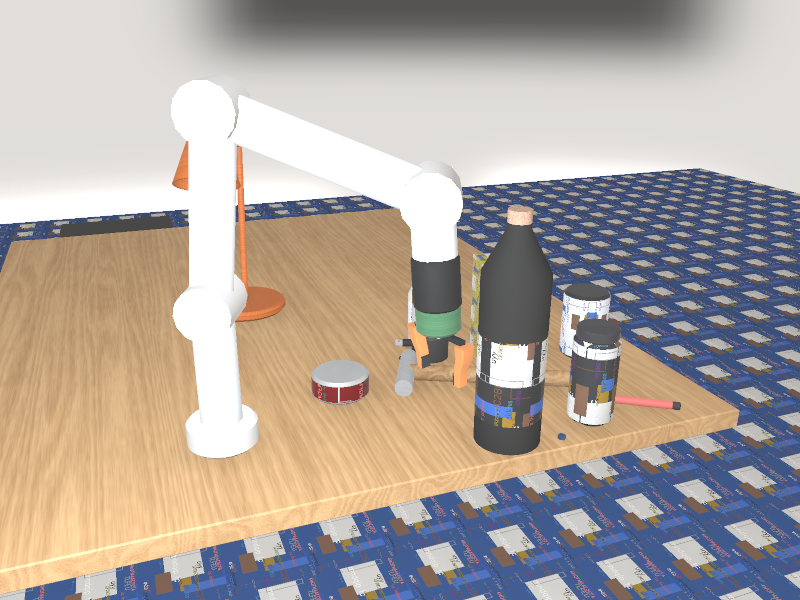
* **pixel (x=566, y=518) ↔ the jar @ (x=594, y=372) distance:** 1.20 m
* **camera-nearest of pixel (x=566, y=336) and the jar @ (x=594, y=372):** the jar @ (x=594, y=372)
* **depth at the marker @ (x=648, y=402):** 1.08 m
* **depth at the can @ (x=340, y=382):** 1.07 m
